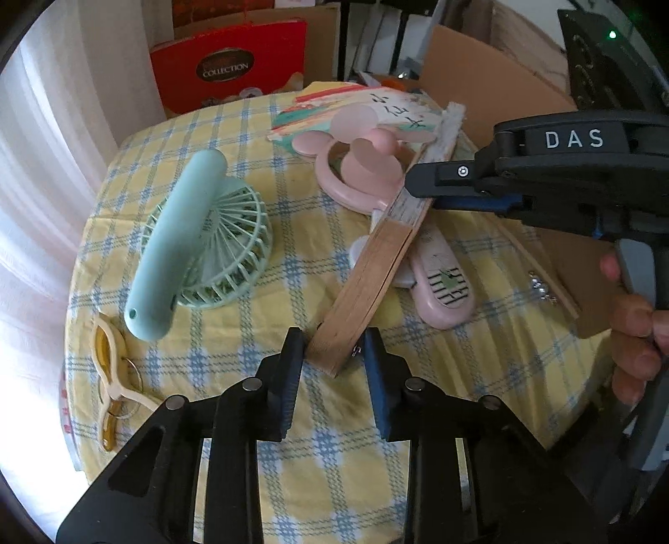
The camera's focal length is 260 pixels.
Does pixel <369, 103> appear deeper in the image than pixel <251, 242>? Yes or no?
yes
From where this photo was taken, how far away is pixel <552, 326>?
13.8 cm
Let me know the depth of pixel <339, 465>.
9.8 cm
